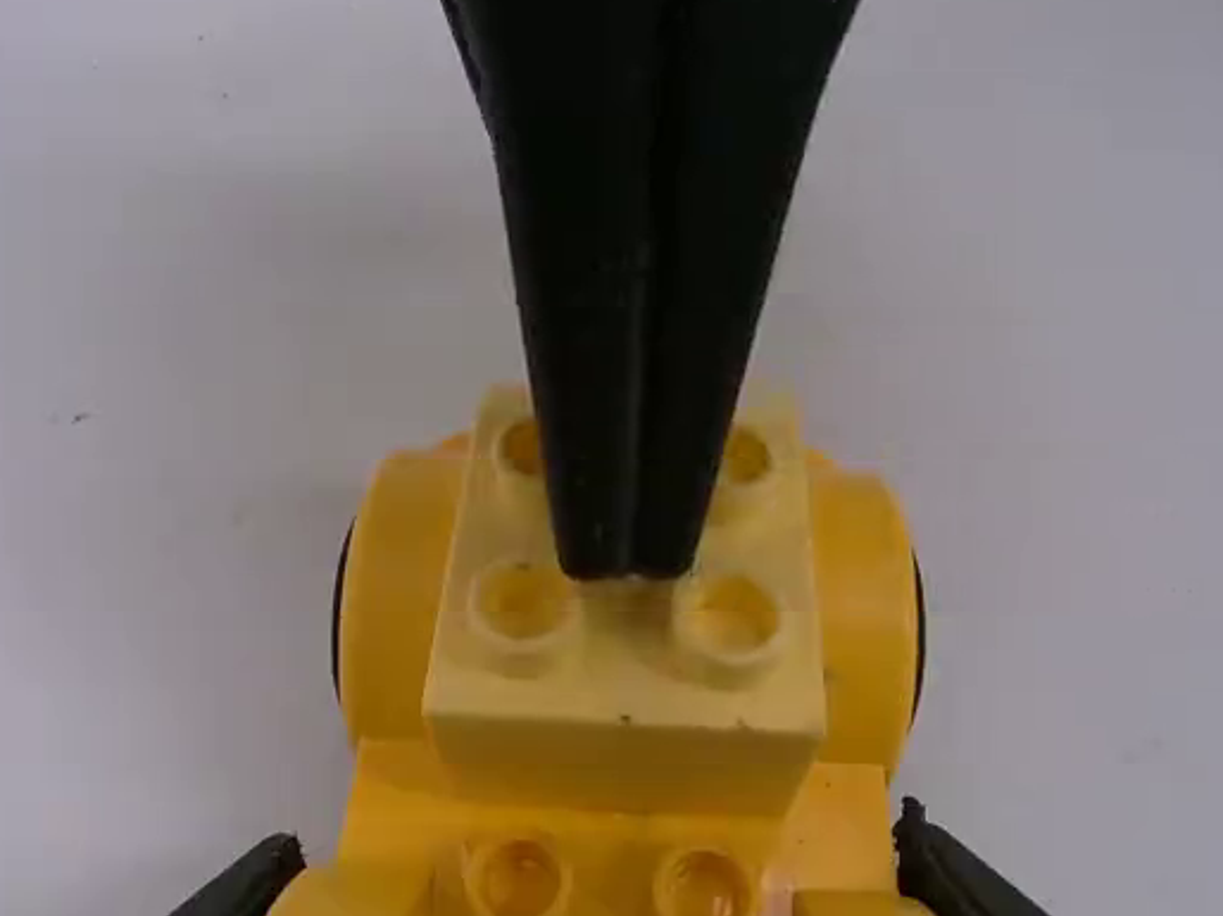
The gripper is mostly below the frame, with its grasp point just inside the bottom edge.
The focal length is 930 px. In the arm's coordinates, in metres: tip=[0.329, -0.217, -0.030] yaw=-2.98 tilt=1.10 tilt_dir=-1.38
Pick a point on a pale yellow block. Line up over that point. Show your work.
Pale yellow block: pixel (624, 750)
Going straight down, the gripper lands at: (600, 881)
Error right in the picture ≈ 0.003 m
Error up in the picture ≈ 0.001 m
Picture right, in the arm's axes = (cos(yaw), sin(yaw)) = (cos(-2.98), sin(-2.98)) = (-0.987, -0.161)
Picture up, in the arm's axes = (-sin(yaw), cos(yaw)) = (0.161, -0.987)
Move = error right * picture right + error up * picture up = 0.003 * (-0.987, -0.161) + 0.001 * (0.161, -0.987) = (-0.003, -0.001) m
Target = tip + move = (0.329, -0.217) + (-0.003, -0.001) = (0.326, -0.218) m
Distance to move = sqrt((-0.003)^2 + (-0.001)^2) = 0.003 m
Lined up before moving (within 0.02 m)? 0.003 < 0.02, so yes
